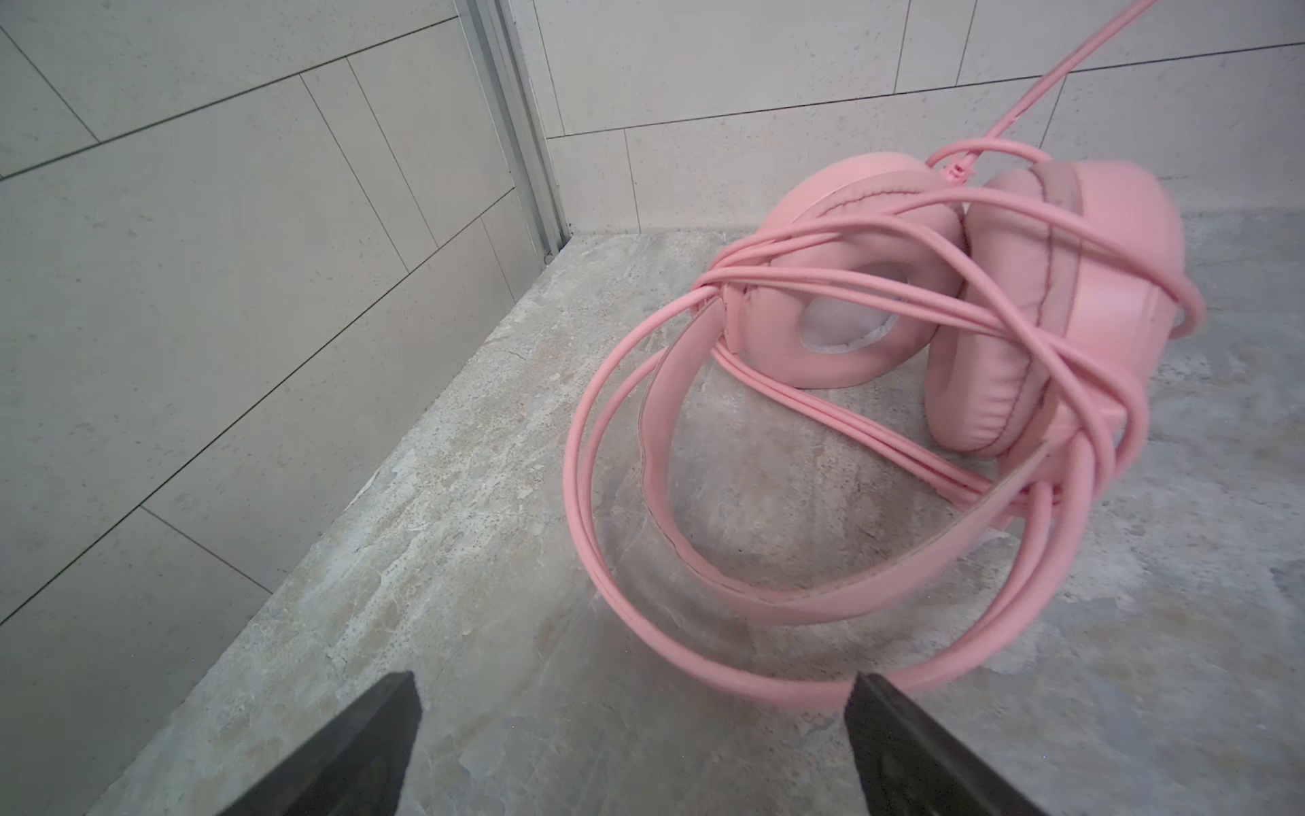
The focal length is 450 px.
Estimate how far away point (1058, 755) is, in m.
0.132
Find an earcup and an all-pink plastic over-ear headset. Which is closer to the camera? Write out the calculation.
Earcup: pixel (845, 196), depth: about 18.0 cm
All-pink plastic over-ear headset: pixel (1040, 287), depth: about 13.4 cm
Compare the depths: 13.4 < 18.0
Closer: all-pink plastic over-ear headset
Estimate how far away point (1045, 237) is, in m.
0.133
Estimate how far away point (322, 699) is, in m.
0.188
